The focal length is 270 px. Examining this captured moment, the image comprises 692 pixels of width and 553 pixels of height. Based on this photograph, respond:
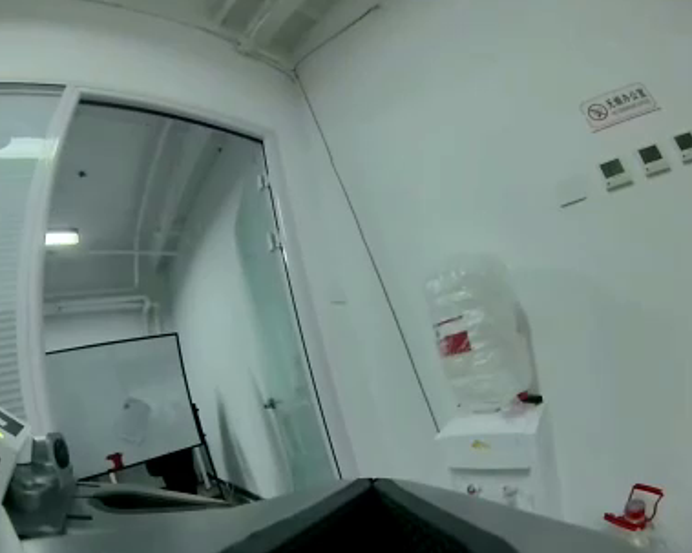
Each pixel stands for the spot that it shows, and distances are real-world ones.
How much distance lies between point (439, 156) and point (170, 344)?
218.1 centimetres

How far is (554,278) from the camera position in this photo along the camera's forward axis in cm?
72.5

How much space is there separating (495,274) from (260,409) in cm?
190.0

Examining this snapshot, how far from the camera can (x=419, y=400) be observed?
39.85 inches

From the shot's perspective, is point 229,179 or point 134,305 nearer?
point 229,179

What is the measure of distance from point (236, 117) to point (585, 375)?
5.935 ft

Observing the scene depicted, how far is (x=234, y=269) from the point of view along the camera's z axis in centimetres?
217.3

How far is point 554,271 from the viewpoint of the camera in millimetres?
728

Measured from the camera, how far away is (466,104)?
957 mm

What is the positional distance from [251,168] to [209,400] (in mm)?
2483

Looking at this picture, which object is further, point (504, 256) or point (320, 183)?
point (320, 183)

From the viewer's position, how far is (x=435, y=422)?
3.125 feet

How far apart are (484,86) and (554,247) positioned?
67.1 cm

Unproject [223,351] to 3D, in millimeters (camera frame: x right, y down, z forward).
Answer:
(-1122, 642, 2362)

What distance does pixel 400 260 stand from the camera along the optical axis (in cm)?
112.0

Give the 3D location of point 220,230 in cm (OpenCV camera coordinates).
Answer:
(-112.1, -42.9, 243.5)

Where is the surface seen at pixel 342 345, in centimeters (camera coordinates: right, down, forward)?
(-1.9, 30.3, 118.3)

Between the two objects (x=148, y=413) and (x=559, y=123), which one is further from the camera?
(x=148, y=413)

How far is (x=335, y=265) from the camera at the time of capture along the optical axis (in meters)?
1.339

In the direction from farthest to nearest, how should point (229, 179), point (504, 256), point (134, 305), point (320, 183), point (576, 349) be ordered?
1. point (134, 305)
2. point (229, 179)
3. point (320, 183)
4. point (504, 256)
5. point (576, 349)

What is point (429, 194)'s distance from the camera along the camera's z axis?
1048 mm

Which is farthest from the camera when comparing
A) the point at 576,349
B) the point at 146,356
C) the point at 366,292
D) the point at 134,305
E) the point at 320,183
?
the point at 134,305

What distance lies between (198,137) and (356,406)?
287.6 cm
